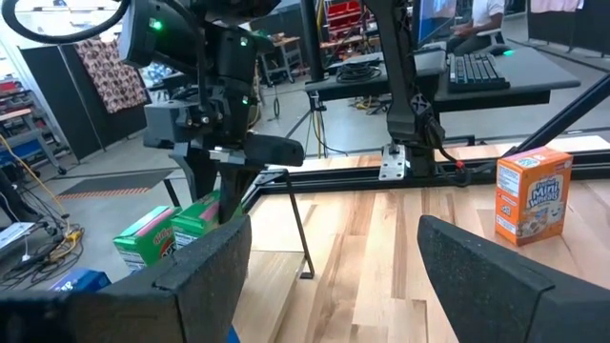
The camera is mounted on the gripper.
The side offset from the fingertips to the lone orange box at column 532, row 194 works out to 27.7 centimetres right.
Measured along the approach axis, the fingertips are short of the lone orange box by 26.4 centimetres.
